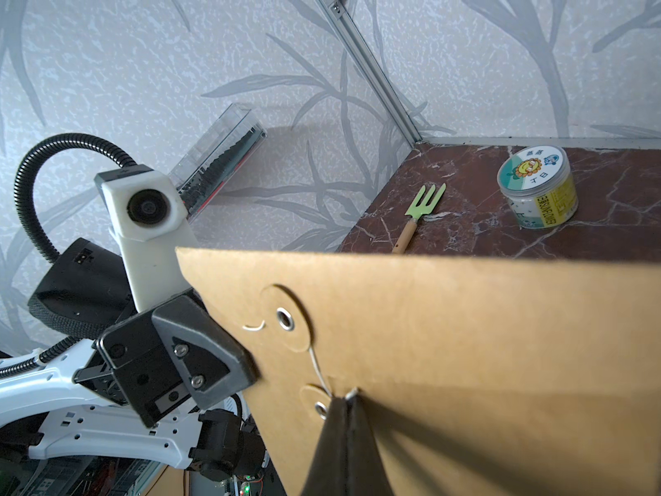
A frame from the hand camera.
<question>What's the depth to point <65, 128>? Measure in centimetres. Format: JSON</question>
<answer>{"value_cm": 54.0}</answer>
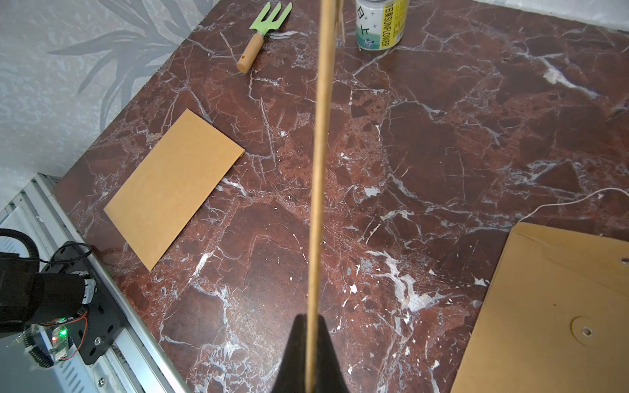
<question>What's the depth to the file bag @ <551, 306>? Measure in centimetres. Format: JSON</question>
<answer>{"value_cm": 23.4}</answer>
